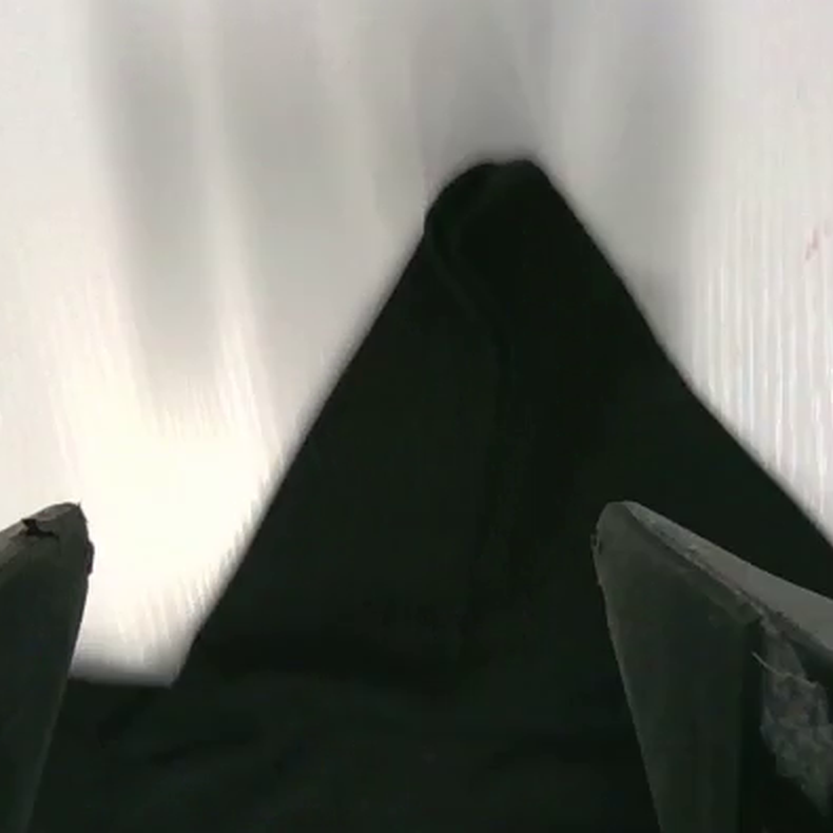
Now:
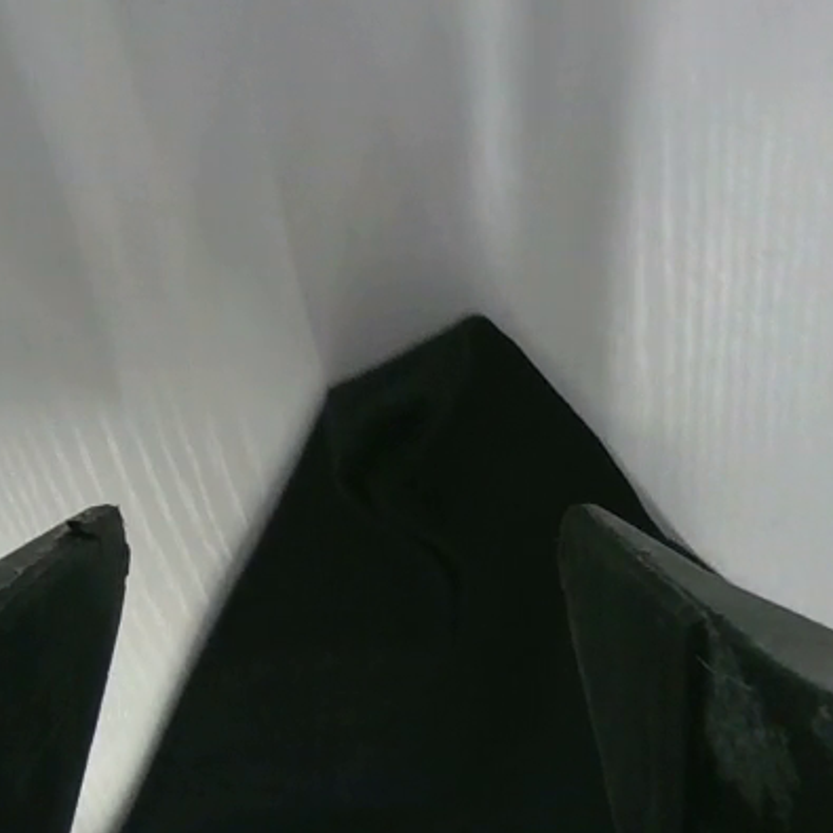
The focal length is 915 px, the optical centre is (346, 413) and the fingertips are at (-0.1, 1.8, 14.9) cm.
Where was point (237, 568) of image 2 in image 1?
[307, 423]
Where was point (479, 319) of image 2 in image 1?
[529, 165]
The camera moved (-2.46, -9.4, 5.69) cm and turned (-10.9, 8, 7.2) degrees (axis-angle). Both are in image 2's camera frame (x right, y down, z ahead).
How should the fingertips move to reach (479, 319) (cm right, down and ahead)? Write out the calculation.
In image 1: (529, 165)
Lens distortion: small
Without the rotation = (529, 165) rotated by (10.9, -8, -7.2) degrees = (362, -43)
Shift in y = -43 - 319 = -362 px
Pixels from centre = -43 - 413 = -456 px
Depth = (focal length * move down - pixels from centre * move ahead) / shift = (915 * (-9.4) - (-456) * 5.69) / (-362) = (-8601 - (-2594.64)) / (-362) = -6006.36 / (-362) = 16.6 cm
Right of the camera = (x - centre x) * depth / focal length = (479 - 346) * 16.6 / 915 = 2.4 cm
Down from the camera = (y - centre y) * depth / focal length = (319 - 413) * 16.6 / 915 = -1.7 cm
Offset = (right, down, depth) - fingertips = (2.4, -1.7, 16.6) - (-0.1, 1.8, 14.9) = (2.5, -3.5, 1.7) cm
Between the fingers? no
